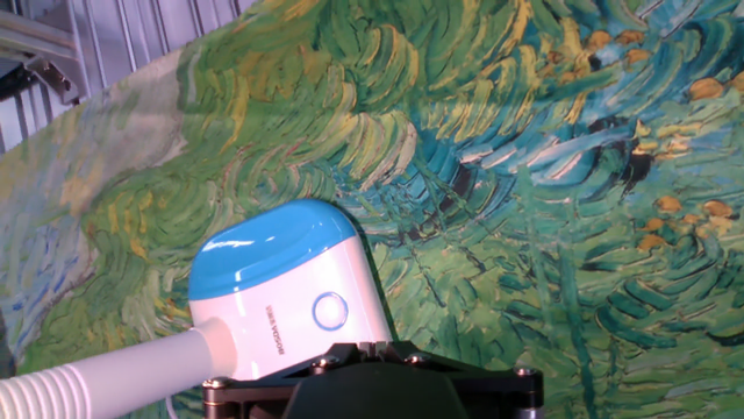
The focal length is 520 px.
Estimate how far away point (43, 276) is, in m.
0.52
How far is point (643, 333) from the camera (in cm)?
31.2
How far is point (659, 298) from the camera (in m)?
0.31
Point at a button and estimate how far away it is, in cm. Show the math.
Pixel: (329, 311)
Edge pixels: (318, 297), (341, 326)
Span in the image = √((341 − 318)² + (326 − 297)²) = 37 px
Real span ≈ 2.6 cm
Distance = focal length × real span ÷ span in the image = 520 × 2.6 ÷ 37 = 36.5 cm
